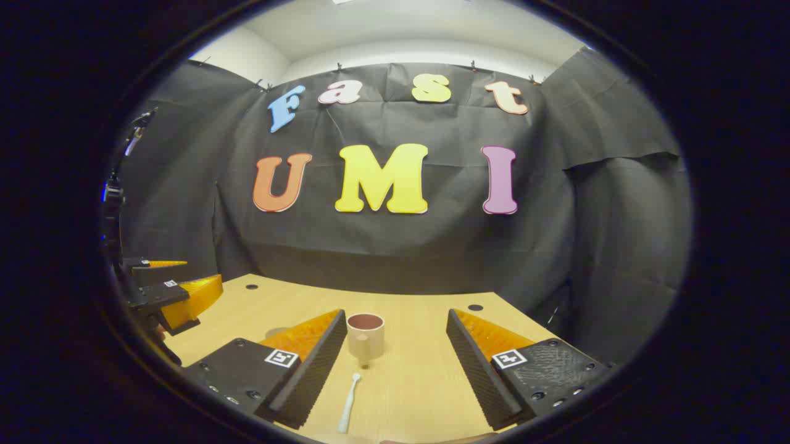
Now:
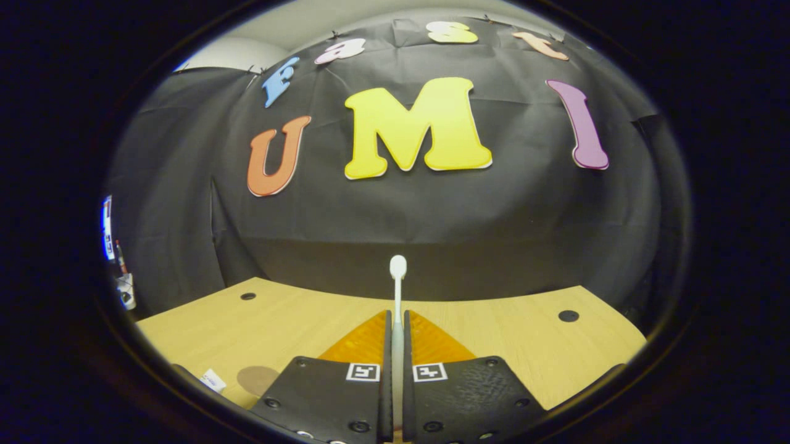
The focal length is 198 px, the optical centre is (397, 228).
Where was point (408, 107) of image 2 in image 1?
[382, 166]
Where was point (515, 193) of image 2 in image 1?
[438, 229]
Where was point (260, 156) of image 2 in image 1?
[266, 178]
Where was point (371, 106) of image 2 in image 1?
[357, 160]
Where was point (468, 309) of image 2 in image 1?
[406, 298]
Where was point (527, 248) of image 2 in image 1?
[444, 262]
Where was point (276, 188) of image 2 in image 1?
[280, 207]
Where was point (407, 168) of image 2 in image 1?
[376, 209]
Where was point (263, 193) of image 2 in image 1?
[268, 209]
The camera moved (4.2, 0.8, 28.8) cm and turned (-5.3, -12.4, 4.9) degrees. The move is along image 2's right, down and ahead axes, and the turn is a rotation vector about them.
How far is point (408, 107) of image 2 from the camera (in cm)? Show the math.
In image 1: (382, 166)
Lens distortion: too large to triangulate
Estimated depth: about 41.3 cm
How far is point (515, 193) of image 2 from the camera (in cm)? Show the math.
In image 1: (438, 229)
Lens distortion: too large to triangulate
Estimated depth: about 35.7 cm
